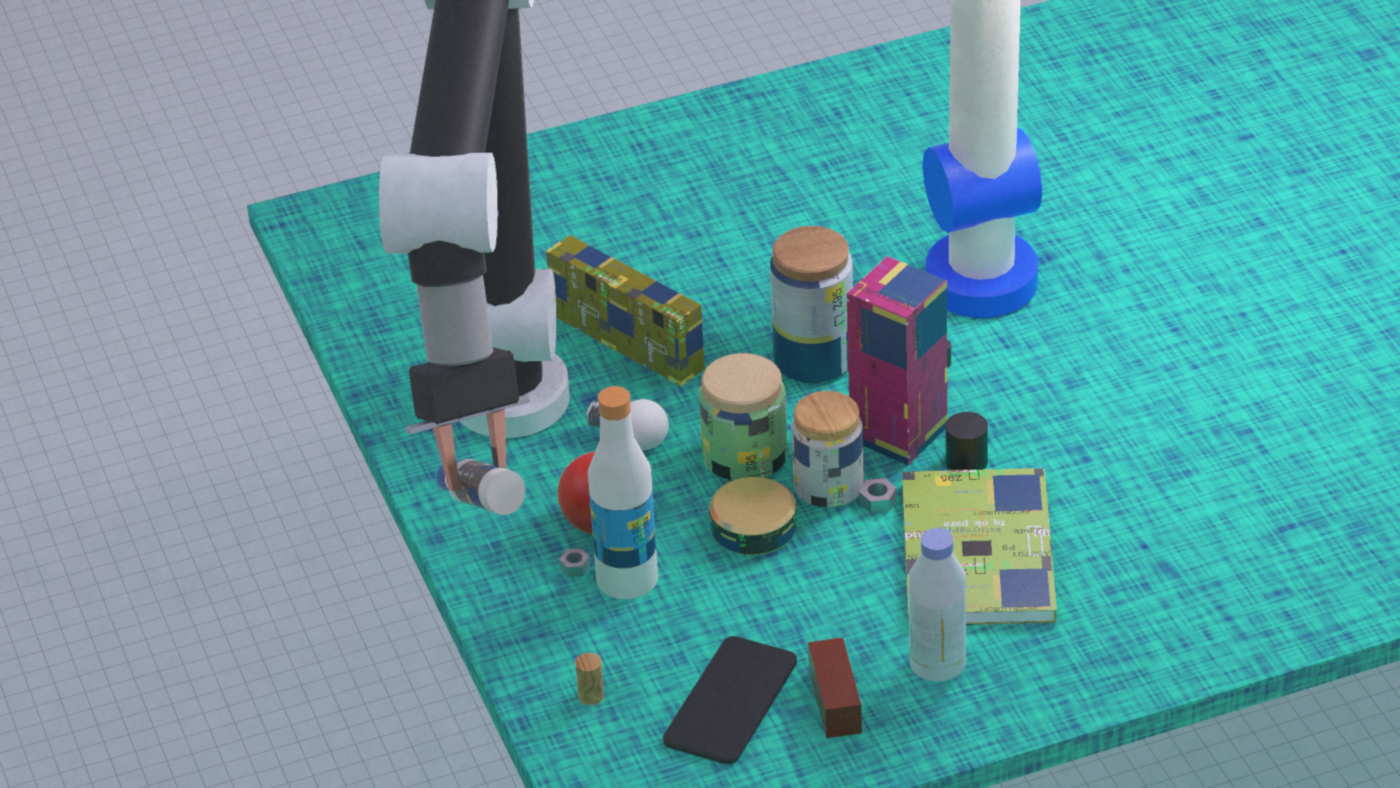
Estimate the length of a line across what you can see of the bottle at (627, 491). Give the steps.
Physical span ~ 5.8 cm
Opposite edges: (590, 494), (651, 490)
Apparent span = sqrt((651 - 590)**2 + (494 - 490)**2) = 61 px
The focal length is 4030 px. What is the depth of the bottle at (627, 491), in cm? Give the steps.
Distance from the camera = focal length * physical span / apparent span = 4030 * 5.8 / 61 = 383.2 cm
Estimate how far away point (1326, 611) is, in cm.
385.9
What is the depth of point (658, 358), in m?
4.160
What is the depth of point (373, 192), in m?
4.438
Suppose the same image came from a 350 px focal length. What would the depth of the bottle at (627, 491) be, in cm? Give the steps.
Distance from the camera = focal length * physical span / apparent span = 350 * 5.8 / 61 = 33.3 cm
